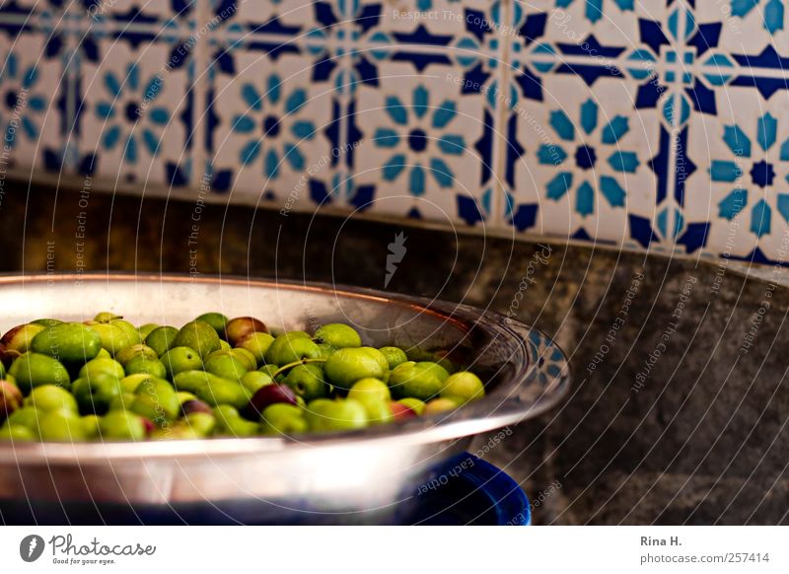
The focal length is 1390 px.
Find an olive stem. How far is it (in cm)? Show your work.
Location: (295, 365)
Endpoints: (271, 375), (324, 359)
Size in the image = sqrt((324 - 271)^2 + (375 - 359)^2) = 55 px
Actual size ≈ 2.1 cm
Depth = focal length * actual size / size in the image = 1390 * 2.1 / 55 = 53.1 cm
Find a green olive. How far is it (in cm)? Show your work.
Location: (68, 342)
Endpoints: (31, 341), (101, 344)
Size in the image = sqrt((101 - 31)^2 + (344 - 341)^2) = 70 px
Actual size ≈ 2.6 cm
Depth = focal length * actual size / size in the image = 1390 * 2.6 / 70 = 51.6 cm
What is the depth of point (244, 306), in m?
0.572
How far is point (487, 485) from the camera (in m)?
0.521
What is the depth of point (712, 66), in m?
0.685
